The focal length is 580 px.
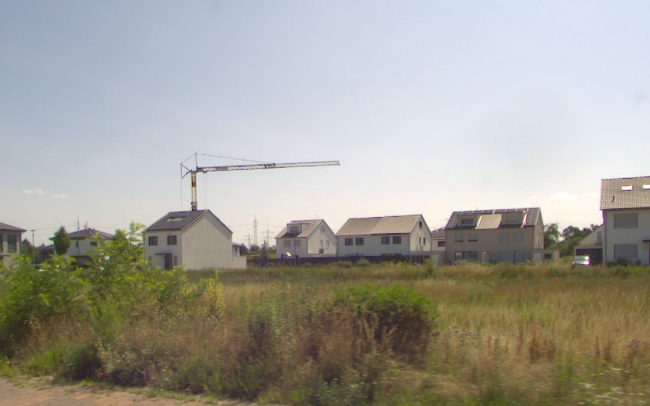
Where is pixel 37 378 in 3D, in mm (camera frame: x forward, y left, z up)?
(6716, 3531, -2063)

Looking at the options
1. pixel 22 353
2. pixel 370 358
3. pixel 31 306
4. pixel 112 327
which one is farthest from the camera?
pixel 31 306

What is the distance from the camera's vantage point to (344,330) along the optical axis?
5994 millimetres

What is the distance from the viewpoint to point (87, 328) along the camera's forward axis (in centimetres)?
821

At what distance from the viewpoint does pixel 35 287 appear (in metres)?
8.11

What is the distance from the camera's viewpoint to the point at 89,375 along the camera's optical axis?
668 centimetres

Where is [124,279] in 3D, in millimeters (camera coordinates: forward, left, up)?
(9724, 3459, -1257)

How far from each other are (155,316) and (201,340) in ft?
5.54

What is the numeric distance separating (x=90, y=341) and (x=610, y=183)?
220 ft

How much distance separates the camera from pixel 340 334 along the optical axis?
19.6ft

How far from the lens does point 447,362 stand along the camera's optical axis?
6.22 metres

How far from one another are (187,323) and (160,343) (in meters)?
0.51

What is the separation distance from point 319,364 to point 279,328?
59cm

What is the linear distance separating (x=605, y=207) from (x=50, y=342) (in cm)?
6116

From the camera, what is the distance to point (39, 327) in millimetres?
7788

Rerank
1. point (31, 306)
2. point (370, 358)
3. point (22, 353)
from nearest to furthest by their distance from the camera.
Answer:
point (370, 358) < point (22, 353) < point (31, 306)

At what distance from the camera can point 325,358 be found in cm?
587

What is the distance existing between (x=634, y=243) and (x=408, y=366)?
60431 mm

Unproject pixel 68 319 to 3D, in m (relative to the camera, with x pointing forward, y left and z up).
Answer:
(8.28, 3.83, -1.65)

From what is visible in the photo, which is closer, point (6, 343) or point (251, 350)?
point (251, 350)

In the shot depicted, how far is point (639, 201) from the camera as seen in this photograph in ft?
198

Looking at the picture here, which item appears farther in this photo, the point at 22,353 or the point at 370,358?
the point at 22,353

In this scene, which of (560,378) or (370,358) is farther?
(370,358)
